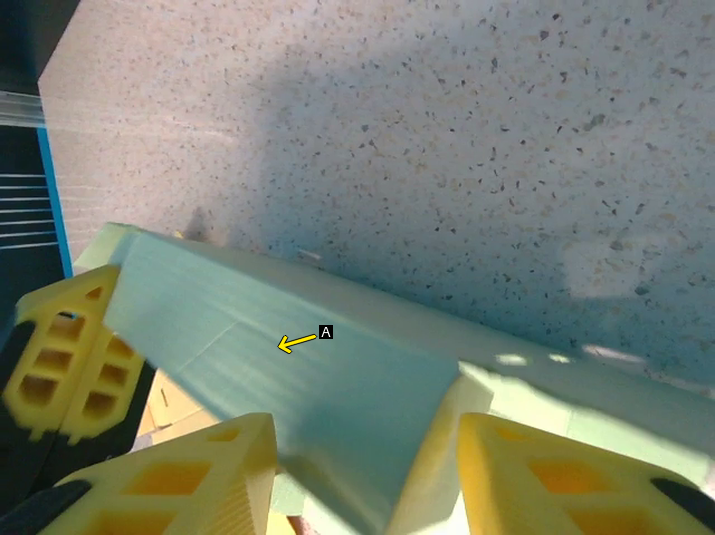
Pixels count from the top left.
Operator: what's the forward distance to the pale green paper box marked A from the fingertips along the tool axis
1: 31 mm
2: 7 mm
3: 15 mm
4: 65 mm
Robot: 1: 31 mm
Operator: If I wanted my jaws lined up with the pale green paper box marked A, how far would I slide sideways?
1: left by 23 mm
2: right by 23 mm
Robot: 1: left by 23 mm
